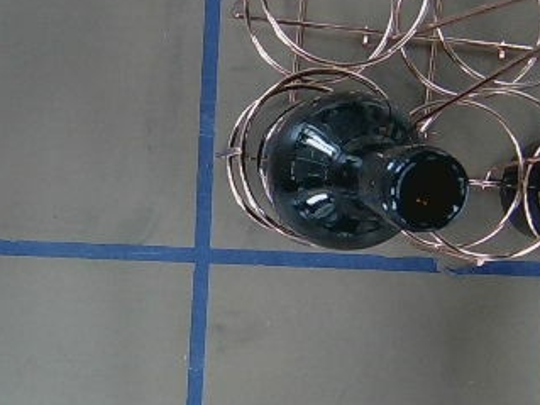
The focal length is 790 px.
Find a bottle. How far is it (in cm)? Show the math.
Pixel: (351, 177)
Endpoints: (342, 93), (381, 240)
Size in the image = sqrt((381 - 342)^2 + (240 - 93)^2) = 152 px
Physical size: about 6.7 cm
Depth = focal length * physical size / size in the image = 790 * 6.7 / 152 = 34.8 cm
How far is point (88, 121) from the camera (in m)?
0.50
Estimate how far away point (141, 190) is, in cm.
50.2
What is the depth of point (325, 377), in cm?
51.4
